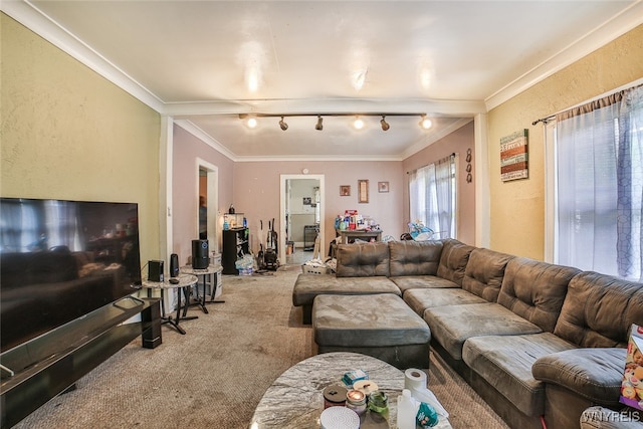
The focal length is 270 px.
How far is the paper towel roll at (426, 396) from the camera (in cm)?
118.8
